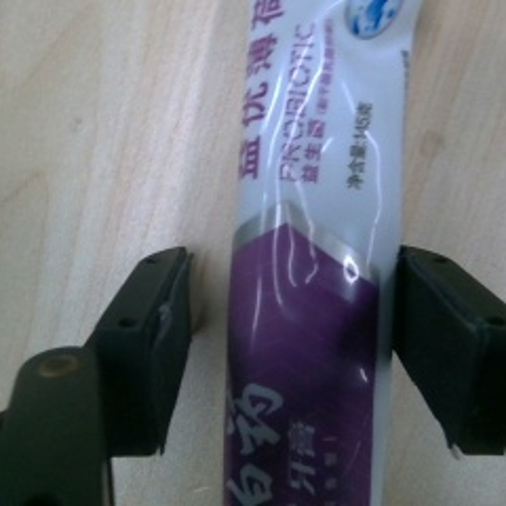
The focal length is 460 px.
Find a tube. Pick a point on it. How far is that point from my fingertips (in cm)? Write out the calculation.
Where the fingertips would meet: pixel (288, 283), depth ≈ 11.4 cm
Tube: pixel (308, 285), depth ≈ 7.4 cm
Forward = object depth - fingertip depth = 7.4 - 11.4 = -4.0 cm
Right of the fingertips ≈ 0.0 cm
Down from the fingertips ≈ -0.2 cm
Total distance = √(forward² + right² + down²) = √((-4.0)² + 0.0² + (-0.2)²) = 4.0 cm
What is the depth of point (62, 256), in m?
0.111
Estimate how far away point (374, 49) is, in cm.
9.0
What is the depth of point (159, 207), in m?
0.111
